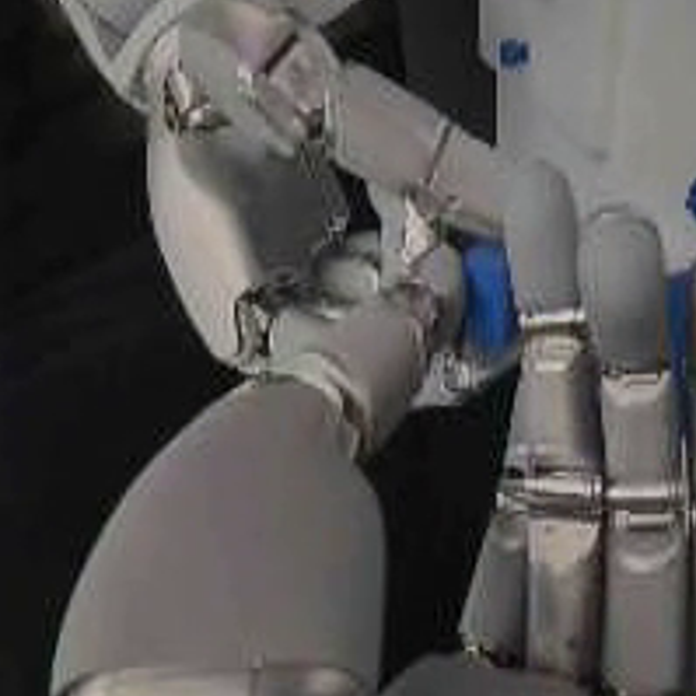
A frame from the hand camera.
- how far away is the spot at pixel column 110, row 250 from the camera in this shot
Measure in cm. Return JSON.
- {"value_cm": 141.1}
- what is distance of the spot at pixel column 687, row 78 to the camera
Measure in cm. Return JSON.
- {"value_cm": 13.1}
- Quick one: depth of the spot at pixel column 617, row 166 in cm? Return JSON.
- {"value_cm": 18.9}
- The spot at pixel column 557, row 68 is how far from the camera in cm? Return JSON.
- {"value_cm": 20.8}
